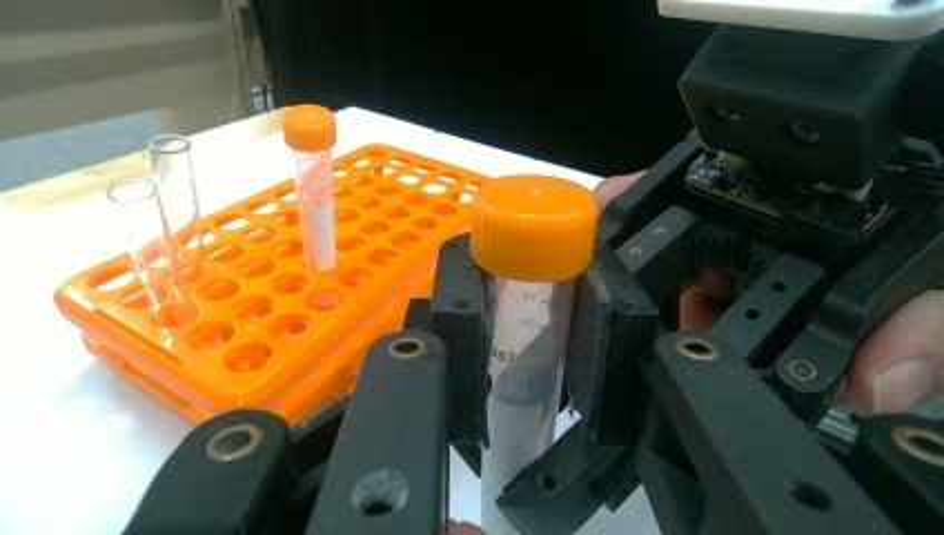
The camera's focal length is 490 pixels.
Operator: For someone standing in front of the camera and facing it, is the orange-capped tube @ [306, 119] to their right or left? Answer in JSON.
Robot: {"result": "right"}
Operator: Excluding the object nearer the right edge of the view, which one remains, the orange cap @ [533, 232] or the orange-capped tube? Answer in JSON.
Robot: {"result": "the orange-capped tube"}
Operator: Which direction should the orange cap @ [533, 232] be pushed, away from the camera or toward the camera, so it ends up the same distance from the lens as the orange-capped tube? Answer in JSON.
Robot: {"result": "away from the camera"}
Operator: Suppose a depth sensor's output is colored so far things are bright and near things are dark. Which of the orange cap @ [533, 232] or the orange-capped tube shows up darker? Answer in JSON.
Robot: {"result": "the orange cap"}
